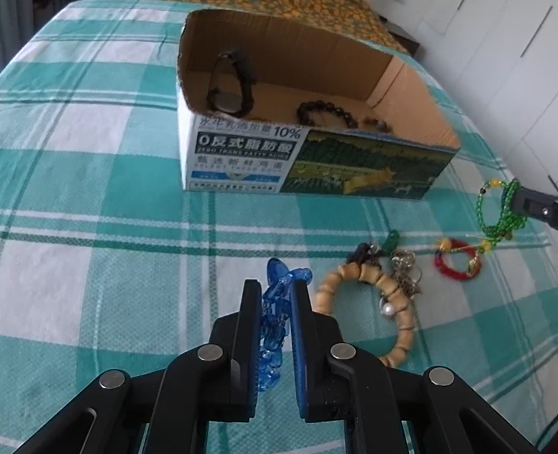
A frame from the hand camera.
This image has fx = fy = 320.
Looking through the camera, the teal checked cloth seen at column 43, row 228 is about 19.6 centimeters away.
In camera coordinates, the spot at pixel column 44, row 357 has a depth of 14.9 centimeters.
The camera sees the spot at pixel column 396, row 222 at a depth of 32.0 centimeters.
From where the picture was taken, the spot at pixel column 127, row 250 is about 21.4 centimeters away.
